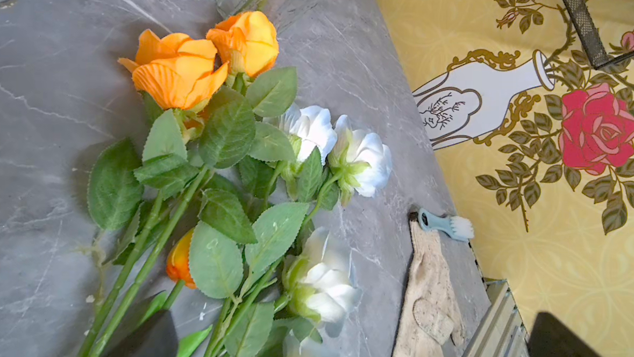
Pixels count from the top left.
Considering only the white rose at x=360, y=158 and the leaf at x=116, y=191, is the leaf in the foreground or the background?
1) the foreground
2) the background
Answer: 1
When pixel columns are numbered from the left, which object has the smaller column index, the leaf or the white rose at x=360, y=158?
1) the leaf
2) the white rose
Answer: 1
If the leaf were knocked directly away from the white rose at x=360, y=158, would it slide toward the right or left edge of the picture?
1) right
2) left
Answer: 2
